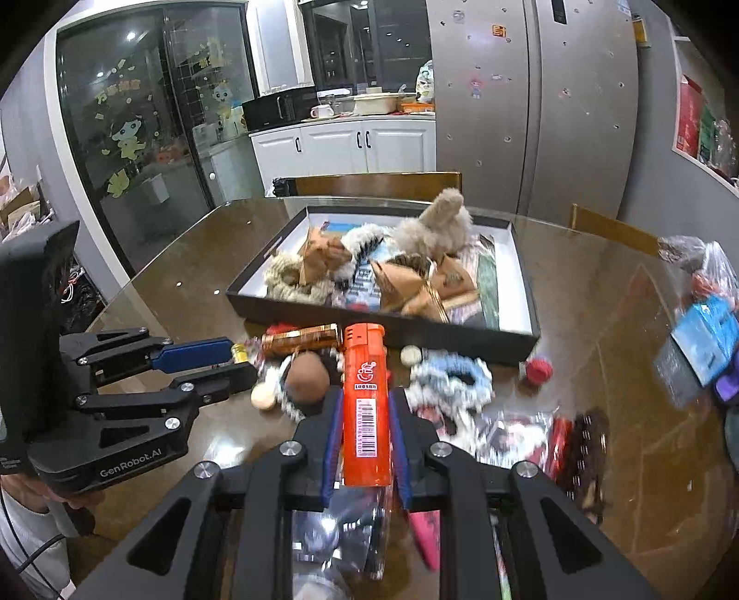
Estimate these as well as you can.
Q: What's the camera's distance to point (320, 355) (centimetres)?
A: Roughly 24.9 centimetres.
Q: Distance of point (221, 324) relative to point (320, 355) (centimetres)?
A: Roughly 15.6 centimetres.
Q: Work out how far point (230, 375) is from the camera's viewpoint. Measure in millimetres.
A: Roughly 145 millimetres.
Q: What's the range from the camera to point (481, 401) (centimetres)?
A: Roughly 19.6 centimetres.
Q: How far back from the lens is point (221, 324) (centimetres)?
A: Roughly 31.9 centimetres.
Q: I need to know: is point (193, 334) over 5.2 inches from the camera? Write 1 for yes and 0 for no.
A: 1
